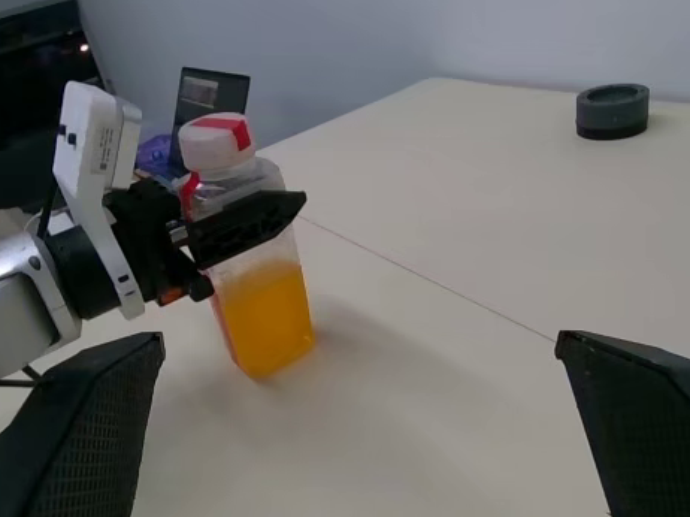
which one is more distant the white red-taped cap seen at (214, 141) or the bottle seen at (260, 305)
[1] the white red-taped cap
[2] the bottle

[2] the bottle

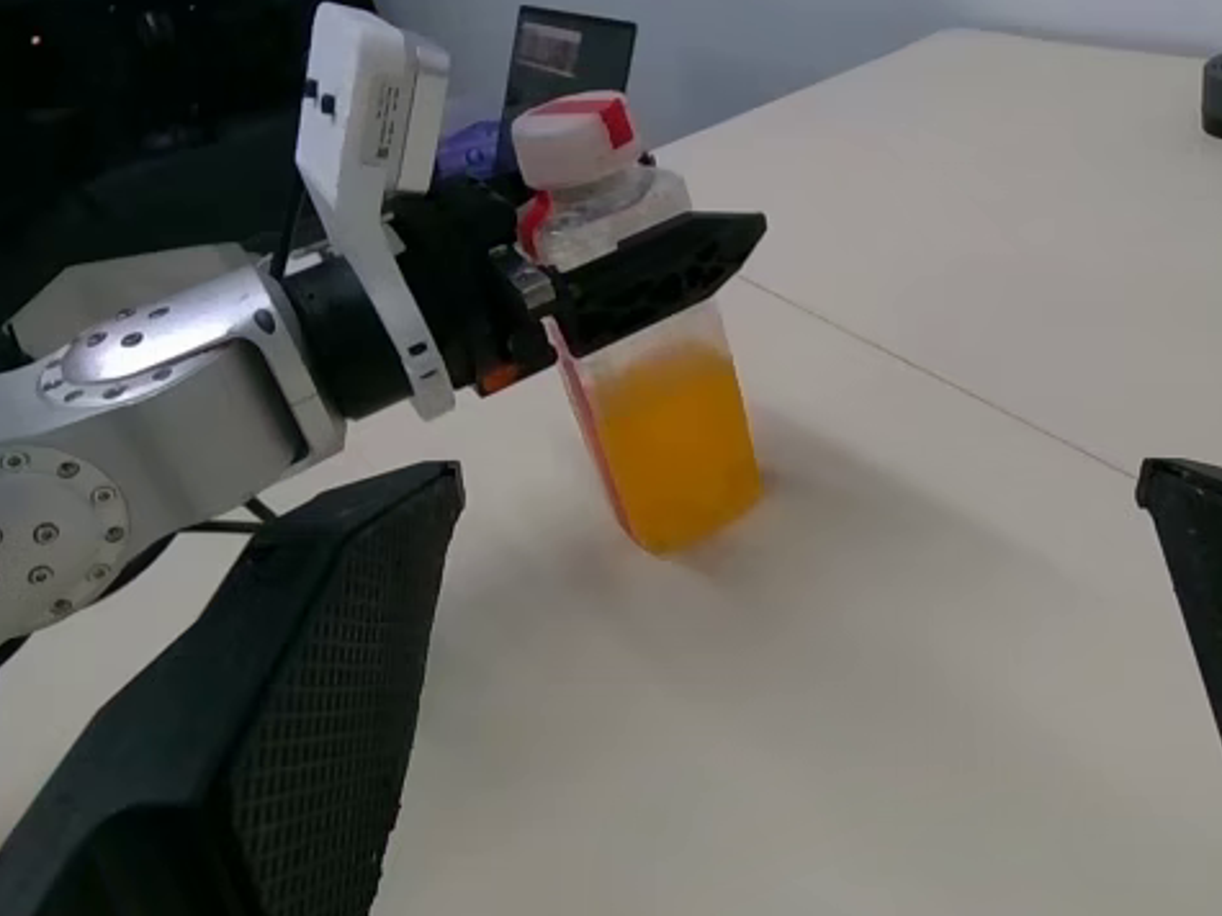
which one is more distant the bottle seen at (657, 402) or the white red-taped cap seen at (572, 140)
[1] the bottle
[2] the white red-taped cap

[1] the bottle

